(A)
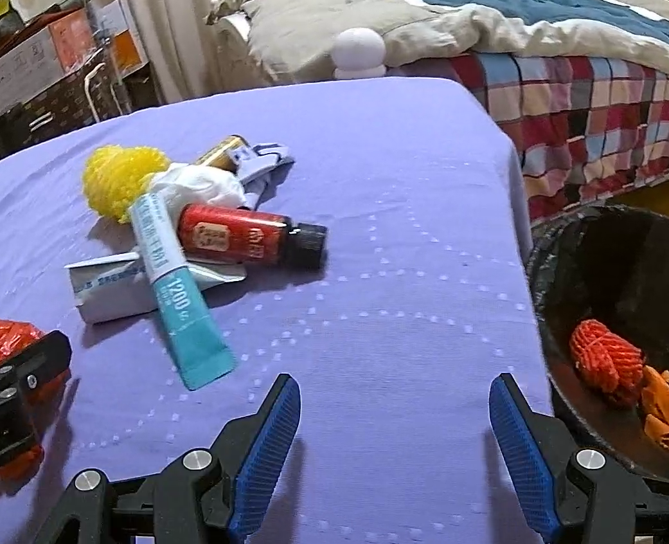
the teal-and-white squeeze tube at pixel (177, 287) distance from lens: 0.159 m
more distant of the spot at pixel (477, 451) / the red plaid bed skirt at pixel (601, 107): the red plaid bed skirt at pixel (601, 107)
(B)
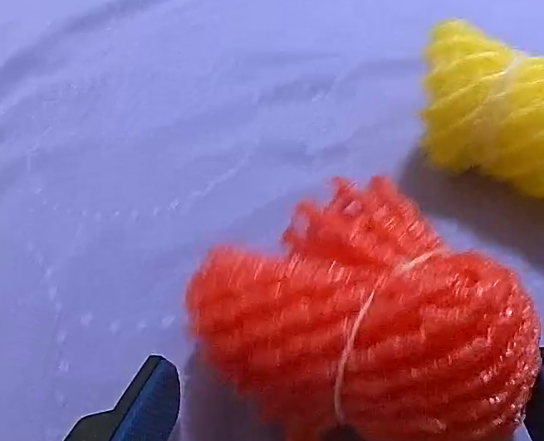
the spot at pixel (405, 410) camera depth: 0.089 m
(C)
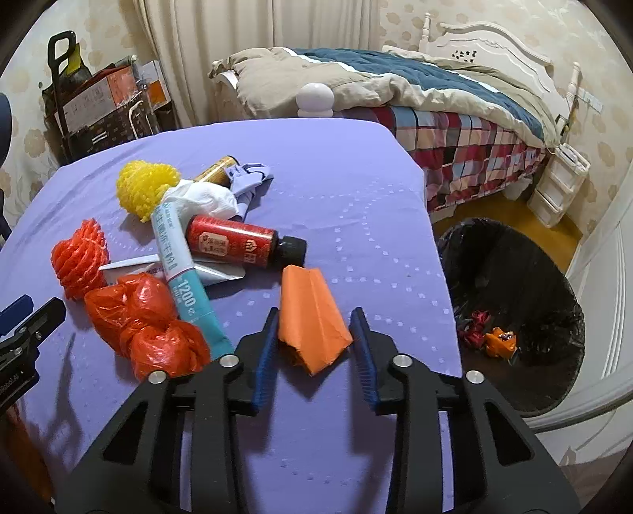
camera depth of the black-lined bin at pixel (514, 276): 0.290 m
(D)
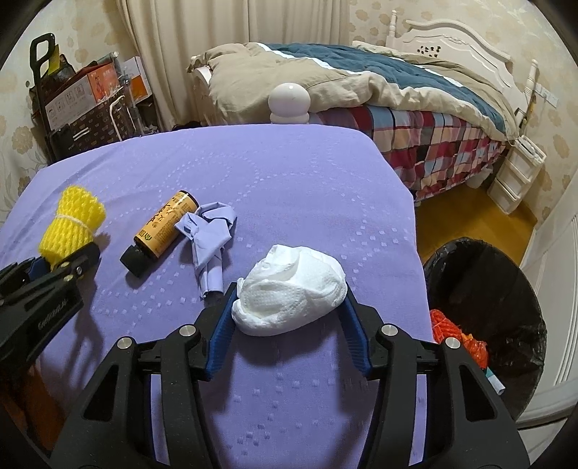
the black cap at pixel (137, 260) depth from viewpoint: 0.121 m
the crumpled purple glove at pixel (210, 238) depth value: 0.127 m
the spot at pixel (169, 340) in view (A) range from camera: 0.170 m
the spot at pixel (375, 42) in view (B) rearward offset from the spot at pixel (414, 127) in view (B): 0.042 m
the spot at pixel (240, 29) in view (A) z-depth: 0.777 m
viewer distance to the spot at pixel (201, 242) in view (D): 0.125 m
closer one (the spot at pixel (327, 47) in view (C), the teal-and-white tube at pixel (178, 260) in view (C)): the teal-and-white tube at pixel (178, 260) in view (C)
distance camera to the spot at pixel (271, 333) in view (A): 0.164 m
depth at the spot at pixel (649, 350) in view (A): 0.302 m
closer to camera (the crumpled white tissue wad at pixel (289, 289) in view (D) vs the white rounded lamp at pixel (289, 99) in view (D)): the crumpled white tissue wad
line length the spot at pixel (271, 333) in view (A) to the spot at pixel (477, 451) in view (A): 0.094 m
